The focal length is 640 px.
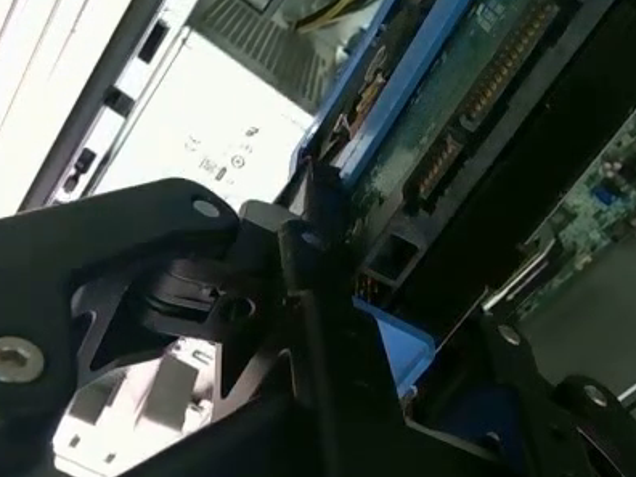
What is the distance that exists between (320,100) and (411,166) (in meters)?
0.222

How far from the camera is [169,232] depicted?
0.099 meters

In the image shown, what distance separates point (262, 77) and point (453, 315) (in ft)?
0.668

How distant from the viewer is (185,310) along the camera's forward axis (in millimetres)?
108

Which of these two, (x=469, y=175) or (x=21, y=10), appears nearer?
(x=469, y=175)

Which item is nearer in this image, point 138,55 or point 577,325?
point 138,55

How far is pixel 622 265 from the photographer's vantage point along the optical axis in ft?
1.485

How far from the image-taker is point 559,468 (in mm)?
84

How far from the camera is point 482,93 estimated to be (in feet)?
0.344

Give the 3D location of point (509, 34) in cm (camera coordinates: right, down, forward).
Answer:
(3.0, -3.2, 10.1)

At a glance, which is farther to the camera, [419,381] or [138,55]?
[138,55]

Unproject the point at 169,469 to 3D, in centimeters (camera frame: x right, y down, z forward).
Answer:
(-1.6, 2.5, 6.7)

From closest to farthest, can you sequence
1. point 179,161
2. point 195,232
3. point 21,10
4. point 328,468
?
1. point 328,468
2. point 195,232
3. point 179,161
4. point 21,10

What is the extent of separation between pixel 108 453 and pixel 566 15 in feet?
2.192

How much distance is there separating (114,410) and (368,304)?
56.5cm

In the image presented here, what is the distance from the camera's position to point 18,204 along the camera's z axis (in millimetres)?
316

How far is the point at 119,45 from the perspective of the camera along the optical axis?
0.908 ft

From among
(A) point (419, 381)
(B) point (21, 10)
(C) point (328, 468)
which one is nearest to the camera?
(C) point (328, 468)

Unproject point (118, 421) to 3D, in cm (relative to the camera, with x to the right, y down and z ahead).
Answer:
(-19.9, 18.3, 63.3)

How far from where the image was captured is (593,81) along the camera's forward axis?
0.323 ft

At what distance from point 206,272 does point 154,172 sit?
0.737 feet

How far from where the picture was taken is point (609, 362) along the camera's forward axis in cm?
39.6

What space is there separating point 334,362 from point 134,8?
9.06 inches
